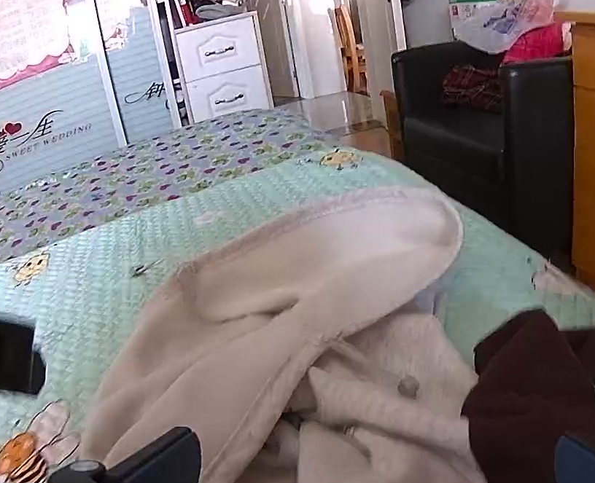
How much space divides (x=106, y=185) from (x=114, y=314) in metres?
0.698

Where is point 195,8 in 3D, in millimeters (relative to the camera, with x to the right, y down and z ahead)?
(-507, -1103, 2379)

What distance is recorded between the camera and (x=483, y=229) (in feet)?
1.926

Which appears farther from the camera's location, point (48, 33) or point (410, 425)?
point (48, 33)

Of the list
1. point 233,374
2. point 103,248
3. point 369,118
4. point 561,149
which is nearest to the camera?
point 233,374

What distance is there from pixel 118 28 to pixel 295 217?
7.047 ft

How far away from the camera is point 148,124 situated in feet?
7.937

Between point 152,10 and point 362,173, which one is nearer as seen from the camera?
point 362,173

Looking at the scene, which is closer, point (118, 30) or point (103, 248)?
point (103, 248)

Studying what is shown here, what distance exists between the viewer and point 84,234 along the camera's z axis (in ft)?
3.040

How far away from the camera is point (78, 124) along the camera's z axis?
7.593 ft

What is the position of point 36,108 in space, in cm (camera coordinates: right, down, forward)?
(-120.0, -62.3, 223.1)

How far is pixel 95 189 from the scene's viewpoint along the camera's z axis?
1.220m

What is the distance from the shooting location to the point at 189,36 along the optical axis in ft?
7.619

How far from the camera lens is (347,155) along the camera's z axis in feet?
3.062

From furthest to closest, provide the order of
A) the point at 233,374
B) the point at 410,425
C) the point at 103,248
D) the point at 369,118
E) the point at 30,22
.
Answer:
the point at 369,118 > the point at 30,22 > the point at 103,248 > the point at 233,374 > the point at 410,425

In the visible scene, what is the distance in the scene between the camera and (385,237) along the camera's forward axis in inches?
19.34

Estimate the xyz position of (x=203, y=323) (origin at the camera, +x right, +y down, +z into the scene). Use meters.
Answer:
(-0.079, 0.066, 0.444)

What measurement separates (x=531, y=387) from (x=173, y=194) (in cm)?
86.9

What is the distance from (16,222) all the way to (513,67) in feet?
3.913

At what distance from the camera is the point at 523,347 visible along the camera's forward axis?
28.0 cm

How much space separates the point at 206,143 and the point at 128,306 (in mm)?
822

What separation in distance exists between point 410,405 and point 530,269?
27.1 centimetres
